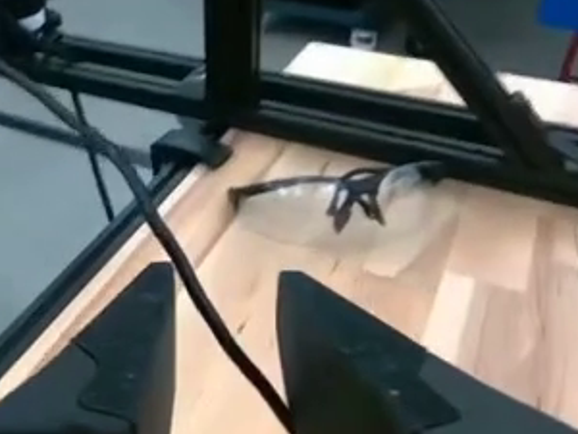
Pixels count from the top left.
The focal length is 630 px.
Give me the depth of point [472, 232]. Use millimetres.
419 mm.
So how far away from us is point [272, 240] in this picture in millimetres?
400 mm.
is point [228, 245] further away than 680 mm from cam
No.
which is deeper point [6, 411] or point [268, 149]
Point [268, 149].
